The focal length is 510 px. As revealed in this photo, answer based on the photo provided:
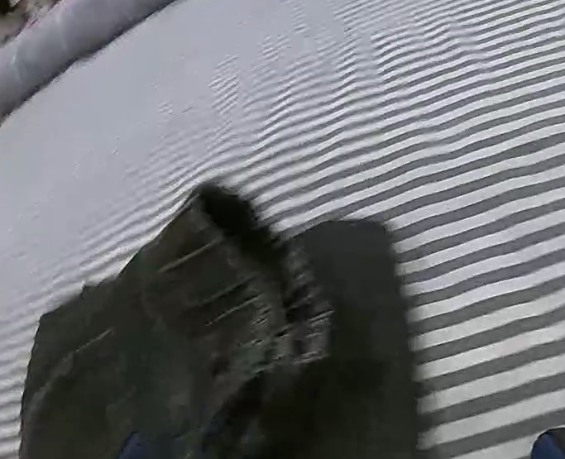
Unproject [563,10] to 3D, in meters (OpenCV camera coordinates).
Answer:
(0.252, -0.214, 0.391)

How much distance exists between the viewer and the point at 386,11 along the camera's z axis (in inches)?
20.48

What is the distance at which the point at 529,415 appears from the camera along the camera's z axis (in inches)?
7.98

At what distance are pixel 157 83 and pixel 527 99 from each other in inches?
20.26

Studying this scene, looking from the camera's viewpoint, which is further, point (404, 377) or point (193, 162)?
point (193, 162)

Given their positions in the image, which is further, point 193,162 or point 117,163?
point 117,163

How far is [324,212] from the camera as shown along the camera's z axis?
35.2 centimetres

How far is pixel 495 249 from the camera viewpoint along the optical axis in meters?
0.27

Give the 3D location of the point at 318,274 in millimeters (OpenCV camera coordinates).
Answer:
(22, 28, 314)

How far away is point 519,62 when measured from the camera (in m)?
0.36

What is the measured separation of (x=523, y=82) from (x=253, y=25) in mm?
426

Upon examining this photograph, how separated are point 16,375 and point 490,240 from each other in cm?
41.6

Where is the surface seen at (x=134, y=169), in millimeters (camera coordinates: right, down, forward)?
(-162, -67, 538)

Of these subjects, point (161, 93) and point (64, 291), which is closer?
point (64, 291)

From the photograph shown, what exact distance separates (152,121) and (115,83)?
0.857 ft

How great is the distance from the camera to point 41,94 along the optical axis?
1082mm

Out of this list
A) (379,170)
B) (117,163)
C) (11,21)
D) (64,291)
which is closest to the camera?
(379,170)

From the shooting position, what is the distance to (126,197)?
50.8 cm

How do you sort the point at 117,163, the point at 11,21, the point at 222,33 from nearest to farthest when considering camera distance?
the point at 117,163, the point at 222,33, the point at 11,21

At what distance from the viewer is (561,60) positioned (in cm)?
34.6

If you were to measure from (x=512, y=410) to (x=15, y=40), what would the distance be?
1423 mm

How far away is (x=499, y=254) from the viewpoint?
0.872 ft

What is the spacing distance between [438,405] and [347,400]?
1.95 inches
